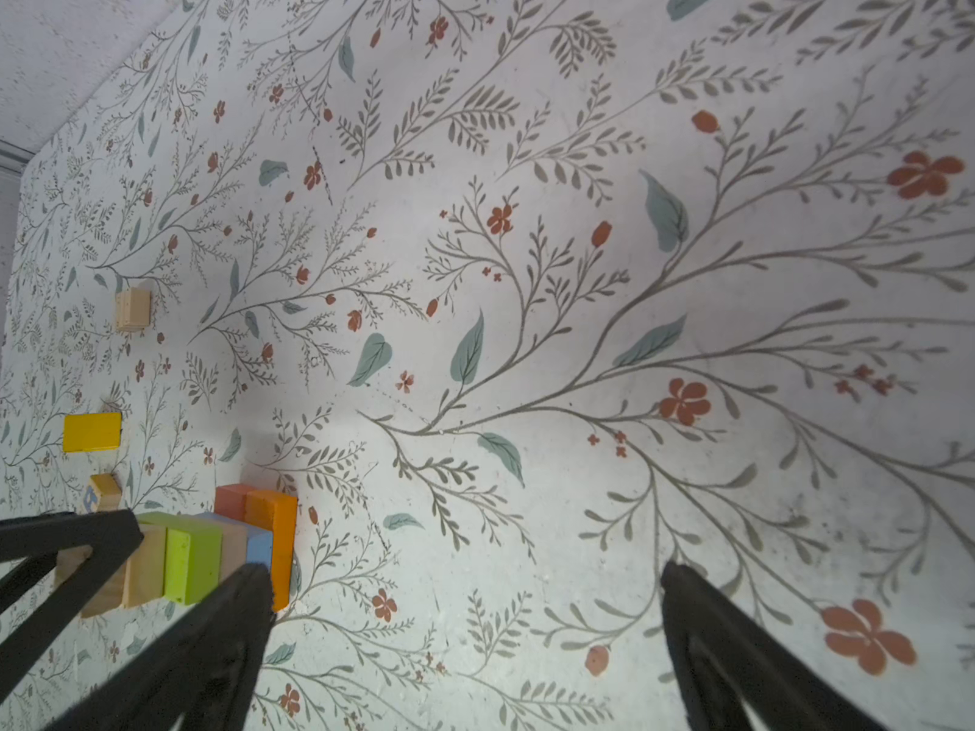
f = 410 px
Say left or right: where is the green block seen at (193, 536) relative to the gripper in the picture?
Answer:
left
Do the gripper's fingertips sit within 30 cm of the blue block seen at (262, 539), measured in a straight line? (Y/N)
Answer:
Y
